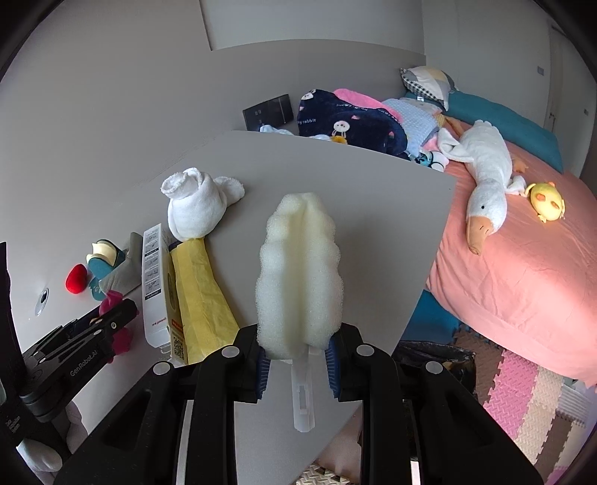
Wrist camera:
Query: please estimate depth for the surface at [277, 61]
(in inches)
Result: Measured from the camera, the surface at [277, 61] is 18.6 inches away.
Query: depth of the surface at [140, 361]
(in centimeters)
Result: The depth of the surface at [140, 361] is 14.9 centimeters.
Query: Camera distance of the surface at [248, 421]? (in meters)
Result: The range from the camera to the surface at [248, 421] is 0.118 meters.
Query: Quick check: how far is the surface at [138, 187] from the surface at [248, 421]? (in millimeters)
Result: The Euclidean distance from the surface at [138, 187] to the surface at [248, 421] measures 458 millimeters.
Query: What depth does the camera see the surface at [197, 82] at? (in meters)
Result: The camera is separated from the surface at [197, 82] by 0.359 meters.
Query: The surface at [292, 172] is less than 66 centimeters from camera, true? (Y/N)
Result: Y
